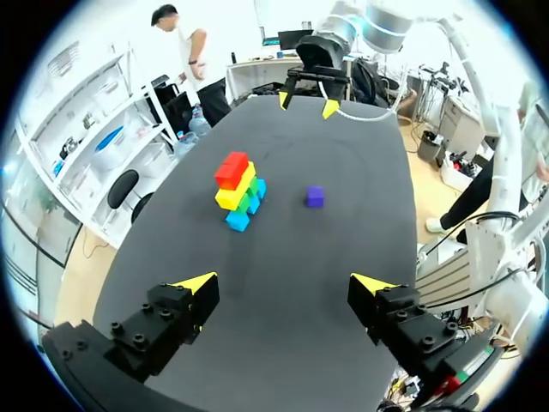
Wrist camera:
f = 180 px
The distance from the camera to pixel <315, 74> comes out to 291 mm.
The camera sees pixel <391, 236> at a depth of 300 mm.
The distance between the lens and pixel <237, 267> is 302 mm.
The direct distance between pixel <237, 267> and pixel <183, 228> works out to 165 mm.
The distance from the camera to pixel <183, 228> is 361 mm.
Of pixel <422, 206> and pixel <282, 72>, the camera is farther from pixel <282, 72>.
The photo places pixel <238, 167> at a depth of 280 mm.
